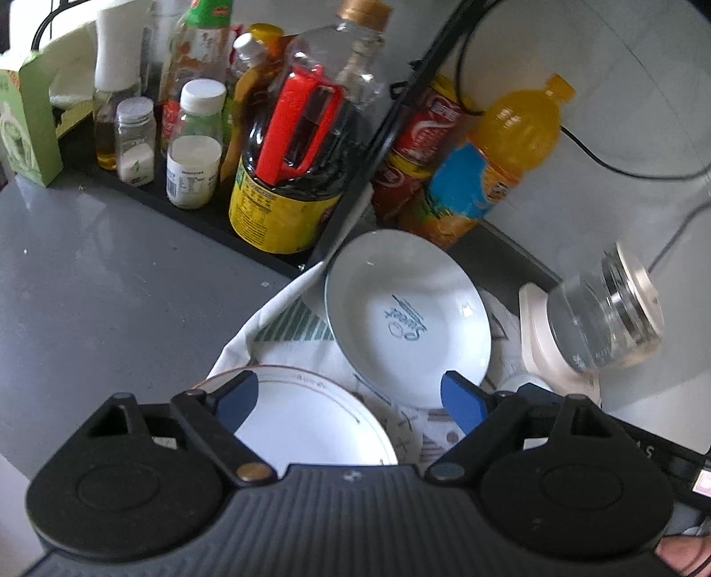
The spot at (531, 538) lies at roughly 37 mm from the camera.
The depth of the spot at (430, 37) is 271 mm.
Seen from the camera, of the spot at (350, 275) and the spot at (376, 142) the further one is the spot at (350, 275).
